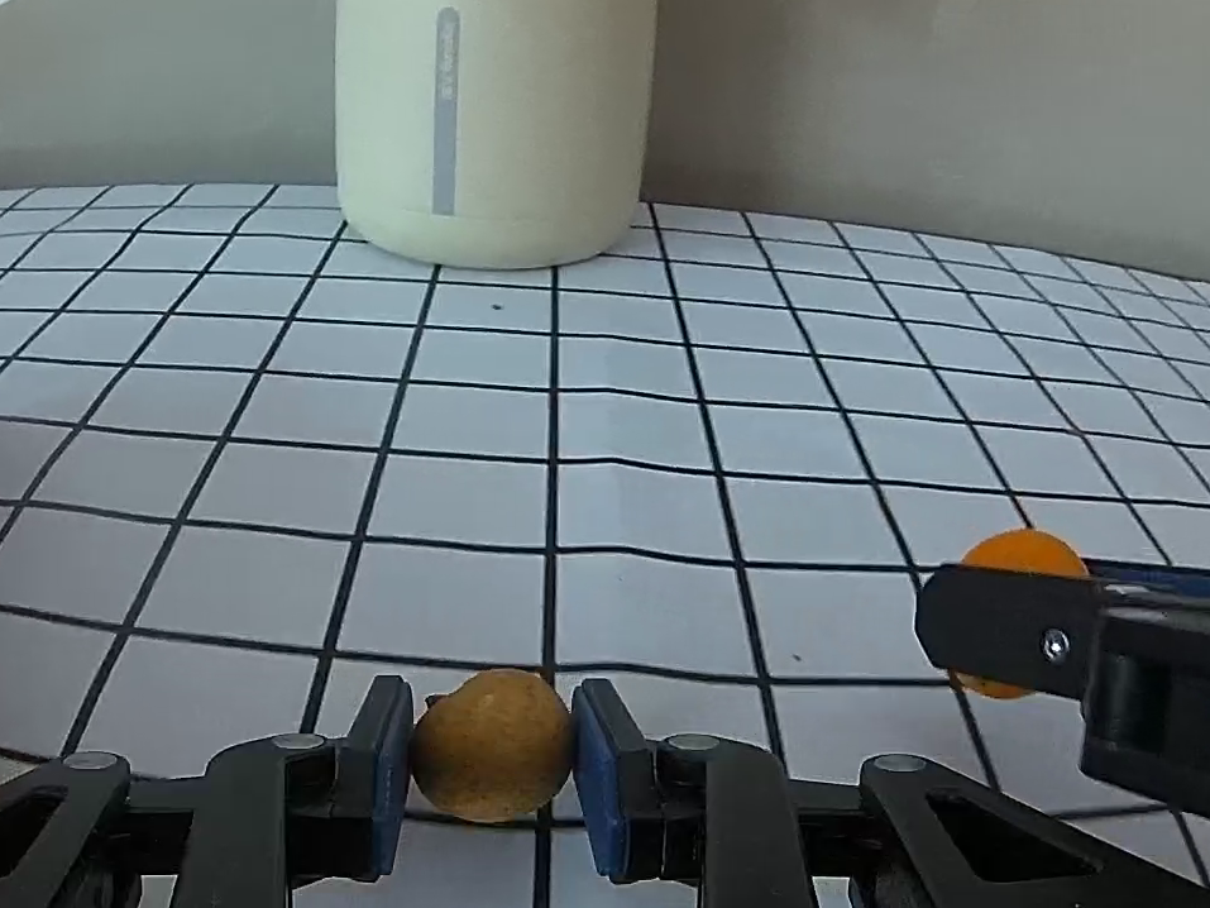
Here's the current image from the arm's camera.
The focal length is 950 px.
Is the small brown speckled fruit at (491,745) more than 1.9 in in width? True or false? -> False.
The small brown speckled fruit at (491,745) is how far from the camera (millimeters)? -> Somewhere near 132 mm.
